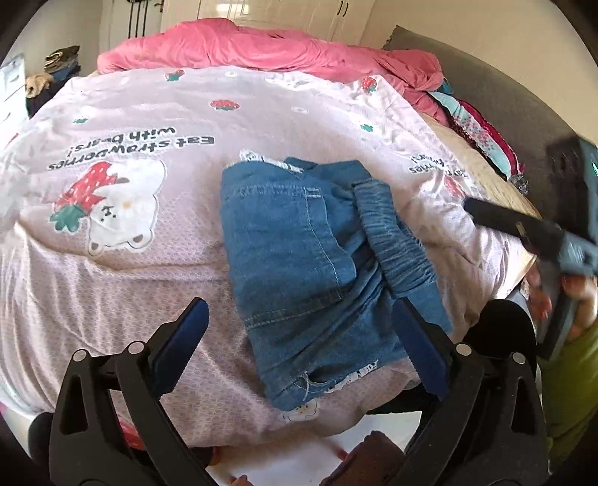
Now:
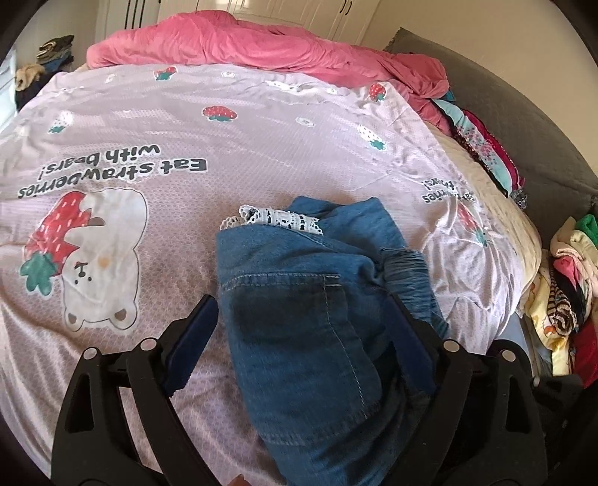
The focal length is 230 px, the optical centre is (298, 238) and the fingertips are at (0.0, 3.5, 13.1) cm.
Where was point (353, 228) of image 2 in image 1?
[334, 177]
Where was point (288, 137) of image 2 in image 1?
[284, 121]
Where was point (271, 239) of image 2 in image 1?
[262, 169]
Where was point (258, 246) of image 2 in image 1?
[252, 172]
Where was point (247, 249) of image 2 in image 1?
[243, 174]
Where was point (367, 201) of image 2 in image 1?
[349, 162]
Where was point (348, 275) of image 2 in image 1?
[327, 194]
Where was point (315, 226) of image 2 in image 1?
[300, 170]
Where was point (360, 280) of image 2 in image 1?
[334, 200]
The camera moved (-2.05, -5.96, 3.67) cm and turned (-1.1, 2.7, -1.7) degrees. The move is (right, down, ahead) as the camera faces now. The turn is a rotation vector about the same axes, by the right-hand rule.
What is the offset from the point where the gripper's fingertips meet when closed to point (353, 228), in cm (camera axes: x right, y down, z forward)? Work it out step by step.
Match in image 1: (334, 177)
Lens distortion: small
With the camera's turn undone = (334, 177) rotated by (1.1, -2.7, 1.7) degrees = (325, 174)
Parallax in y = 174 - 228 = -54 px
Pixels from centre = 174 - 238 = -64 px
Depth = (focal length × move down - pixels from centre × move ahead) / parallax = (230 × (-5.96) - (-64) × 3.67) / (-54) = (-1370.8 - (-234.88)) / (-54) = -1135.92 / (-54) = 21.0 cm
Right of the camera = (x - centre x) × depth / focal length = (353 - 298) × 21.0 / 230 = 5.0 cm
Down from the camera = (y - centre y) × depth / focal length = (228 - 238) × 21.0 / 230 = -0.9 cm
Offset = (right, down, depth) - fingertips = (5.0, -0.9, 21.0) - (0.0, 3.5, 13.1) = (5.0, -4.4, 7.9) cm
Between the fingers? no
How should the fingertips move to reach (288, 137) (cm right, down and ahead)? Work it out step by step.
Match in image 1: (284, 121)
Lens distortion: too large to triangulate
Depth ≈ 32.1 cm
Right of the camera ≈ -1.5 cm
Down from the camera ≈ -15.1 cm
Offset = (right, down, depth) - fingertips = (-1.5, -15.1, 32.1) - (0.0, 3.5, 13.1) = (-1.5, -18.6, 19.0) cm
Between the fingers? no
